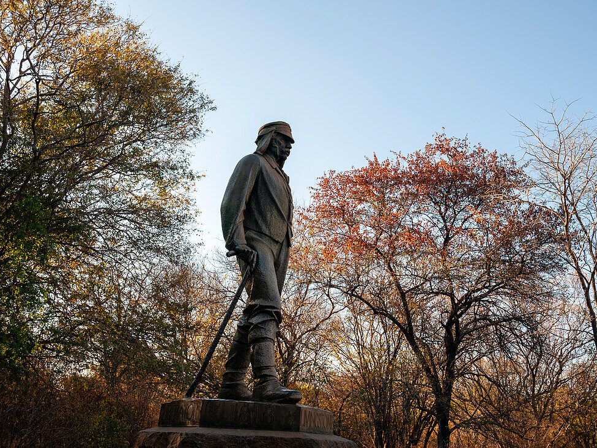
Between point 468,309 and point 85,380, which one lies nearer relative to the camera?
point 85,380

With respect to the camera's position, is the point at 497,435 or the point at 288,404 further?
the point at 497,435

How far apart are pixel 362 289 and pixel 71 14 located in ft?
37.6

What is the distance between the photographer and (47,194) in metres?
12.8

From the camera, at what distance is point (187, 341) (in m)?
15.3

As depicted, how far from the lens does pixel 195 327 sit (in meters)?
14.7

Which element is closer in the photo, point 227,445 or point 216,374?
point 227,445

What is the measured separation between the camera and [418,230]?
17838 mm

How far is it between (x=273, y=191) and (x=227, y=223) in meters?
0.50

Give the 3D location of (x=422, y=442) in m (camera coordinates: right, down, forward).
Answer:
(4.38, 7.73, 18.64)

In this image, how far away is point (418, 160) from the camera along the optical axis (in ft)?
66.4

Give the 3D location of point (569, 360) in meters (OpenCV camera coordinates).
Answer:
(8.49, 4.29, 16.45)

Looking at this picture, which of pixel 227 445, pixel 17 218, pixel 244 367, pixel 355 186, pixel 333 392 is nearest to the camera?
pixel 227 445

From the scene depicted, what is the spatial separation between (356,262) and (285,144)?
12660mm

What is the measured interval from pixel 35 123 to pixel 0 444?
24.4ft

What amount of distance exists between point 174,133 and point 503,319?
1083cm

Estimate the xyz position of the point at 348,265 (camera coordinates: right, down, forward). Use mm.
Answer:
(1637, 1374, 17333)

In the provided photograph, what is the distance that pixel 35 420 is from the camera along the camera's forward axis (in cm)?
1163

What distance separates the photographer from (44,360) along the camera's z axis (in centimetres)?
1237

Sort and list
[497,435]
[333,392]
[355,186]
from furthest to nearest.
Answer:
1. [355,186]
2. [333,392]
3. [497,435]

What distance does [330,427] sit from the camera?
13.0ft

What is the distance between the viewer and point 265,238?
14.4ft

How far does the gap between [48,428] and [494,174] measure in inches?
595
